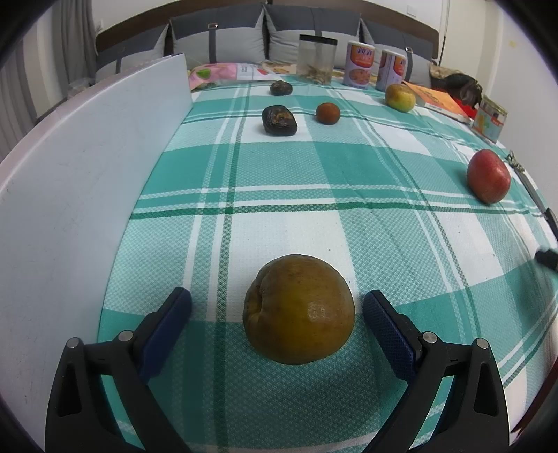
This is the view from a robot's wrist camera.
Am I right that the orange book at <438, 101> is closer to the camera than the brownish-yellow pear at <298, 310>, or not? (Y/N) N
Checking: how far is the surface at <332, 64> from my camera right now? About 365 millimetres.
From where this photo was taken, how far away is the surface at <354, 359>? Close to 92 millimetres.
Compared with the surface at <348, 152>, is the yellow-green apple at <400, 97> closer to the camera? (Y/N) N
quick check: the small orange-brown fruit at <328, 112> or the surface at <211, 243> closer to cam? It's the surface at <211, 243>.
